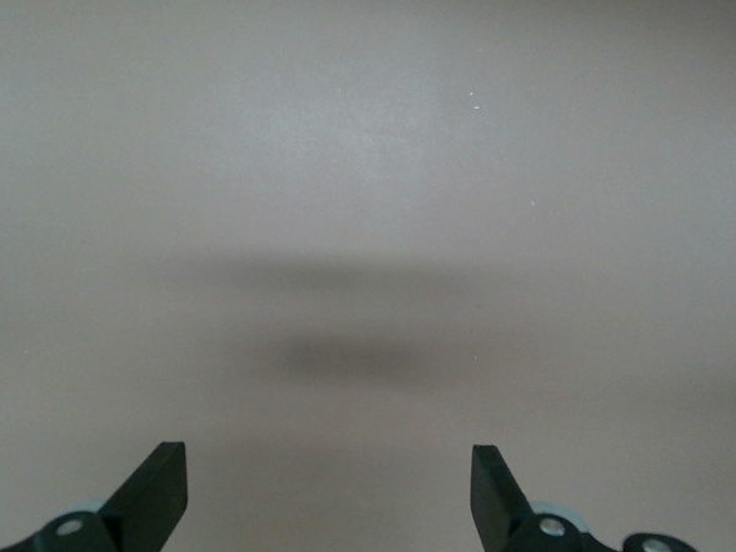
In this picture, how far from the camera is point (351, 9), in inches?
~16.8 inches.
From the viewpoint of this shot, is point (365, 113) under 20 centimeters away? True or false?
False.
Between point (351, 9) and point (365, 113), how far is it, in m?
~0.090 meters.
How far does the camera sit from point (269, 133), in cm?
~43.9 centimeters.
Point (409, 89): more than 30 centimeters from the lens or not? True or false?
True.
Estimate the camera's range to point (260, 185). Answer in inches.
~17.6 inches.
